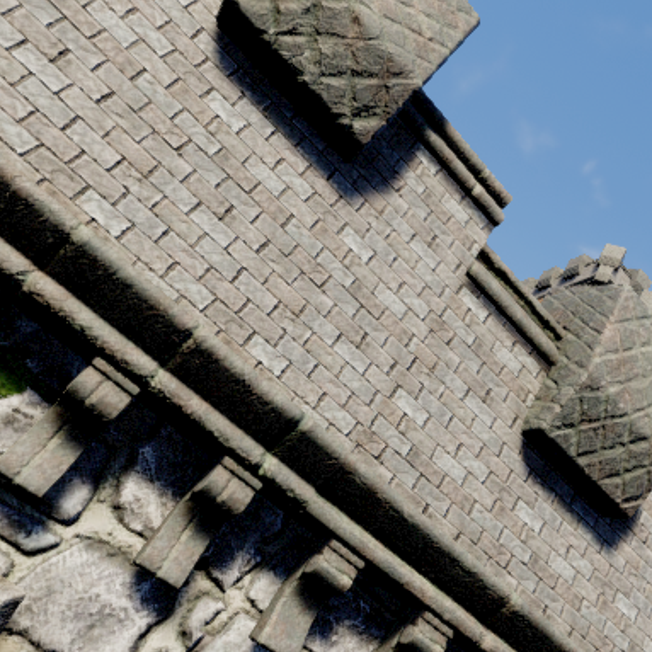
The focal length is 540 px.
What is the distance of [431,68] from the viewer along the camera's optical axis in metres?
4.47

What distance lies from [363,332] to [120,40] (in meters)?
2.53

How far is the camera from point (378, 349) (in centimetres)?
421

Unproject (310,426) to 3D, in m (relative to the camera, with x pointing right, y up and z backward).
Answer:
(-0.09, -0.71, -3.74)

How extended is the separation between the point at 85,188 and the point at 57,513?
6.62ft

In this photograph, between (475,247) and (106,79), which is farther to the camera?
(475,247)

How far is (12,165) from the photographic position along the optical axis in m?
3.43

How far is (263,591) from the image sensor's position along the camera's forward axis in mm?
3885

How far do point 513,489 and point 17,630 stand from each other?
145 inches

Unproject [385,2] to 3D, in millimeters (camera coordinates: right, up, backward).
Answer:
(489, 2443, -4423)

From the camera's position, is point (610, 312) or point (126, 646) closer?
point (126, 646)

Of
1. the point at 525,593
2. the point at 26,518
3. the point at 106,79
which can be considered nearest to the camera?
the point at 26,518

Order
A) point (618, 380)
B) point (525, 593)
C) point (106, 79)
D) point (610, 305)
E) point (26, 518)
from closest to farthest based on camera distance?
point (26, 518) < point (106, 79) < point (525, 593) < point (618, 380) < point (610, 305)

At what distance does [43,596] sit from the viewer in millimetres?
3335

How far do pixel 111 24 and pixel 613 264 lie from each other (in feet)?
124

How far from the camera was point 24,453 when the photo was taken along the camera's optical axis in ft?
11.0

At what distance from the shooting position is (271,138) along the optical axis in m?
4.29

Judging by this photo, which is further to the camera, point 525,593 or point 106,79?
point 525,593

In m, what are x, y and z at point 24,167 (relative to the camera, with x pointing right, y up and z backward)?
(-1.73, 0.89, -3.49)

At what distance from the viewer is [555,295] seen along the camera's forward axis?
6.06 m

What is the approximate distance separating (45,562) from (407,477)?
245 centimetres

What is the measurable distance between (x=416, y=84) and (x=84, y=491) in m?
3.77

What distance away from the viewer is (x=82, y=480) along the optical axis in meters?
3.59
